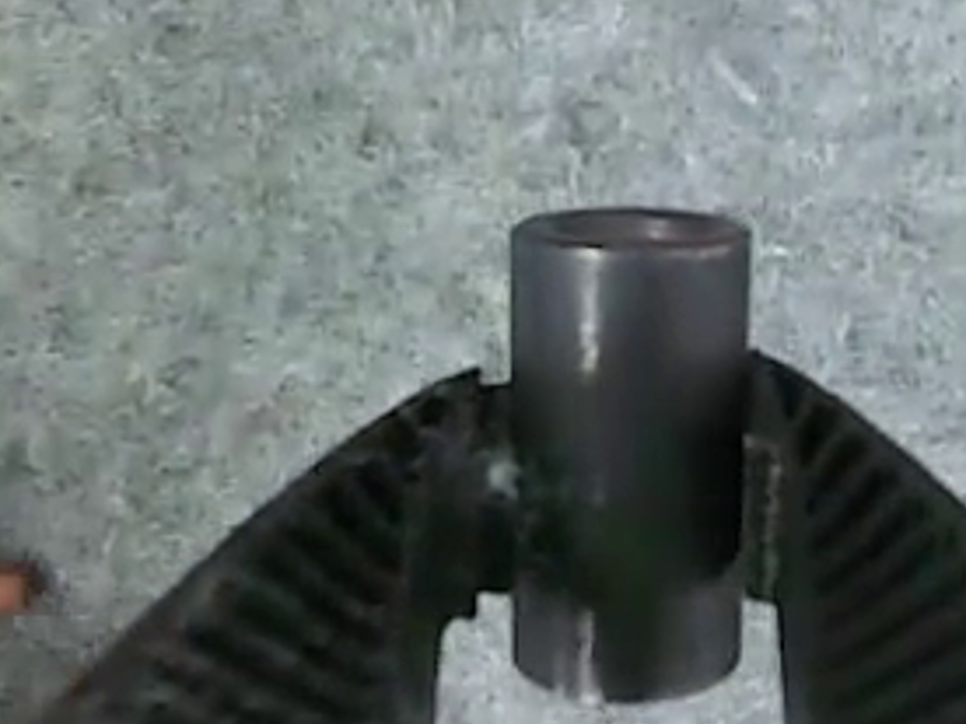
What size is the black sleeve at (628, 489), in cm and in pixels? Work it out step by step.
Real size ≈ 3.9 cm
Endpoints: (628, 208), (628, 701)
Size in pixels = 701 − 208 = 493 px
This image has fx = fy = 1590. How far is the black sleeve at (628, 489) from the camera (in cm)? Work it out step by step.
Distance from the camera = focal length × real size ÷ size in pixels = 1590 × 3.9 ÷ 493 = 12.6 cm
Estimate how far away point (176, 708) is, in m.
0.093
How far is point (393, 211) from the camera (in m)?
0.262
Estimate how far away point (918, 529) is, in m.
0.114
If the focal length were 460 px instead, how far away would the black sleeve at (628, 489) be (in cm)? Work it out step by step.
Distance from the camera = focal length × real size ÷ size in pixels = 460 × 3.9 ÷ 493 = 3.6 cm
